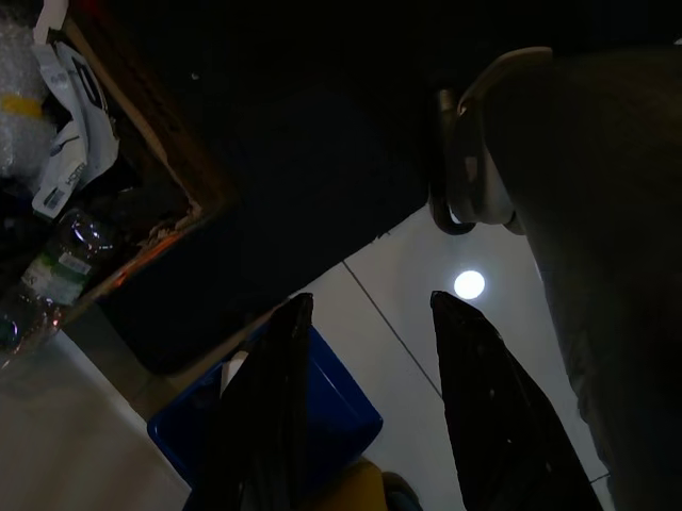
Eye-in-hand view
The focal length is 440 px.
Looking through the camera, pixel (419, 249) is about 60.4 cm away.
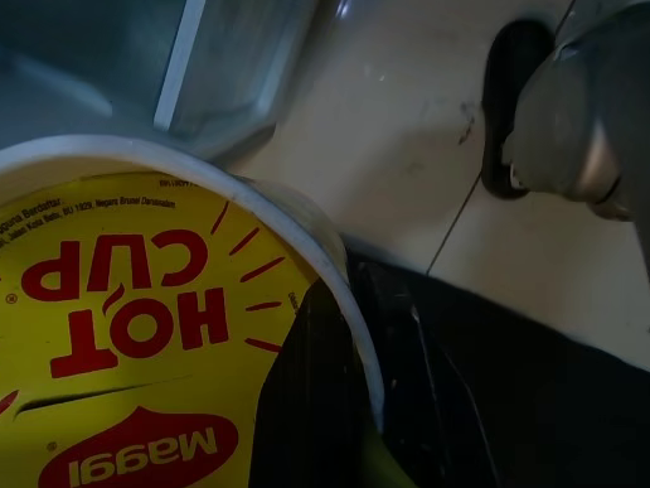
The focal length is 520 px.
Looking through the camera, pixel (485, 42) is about 55.2 cm away.
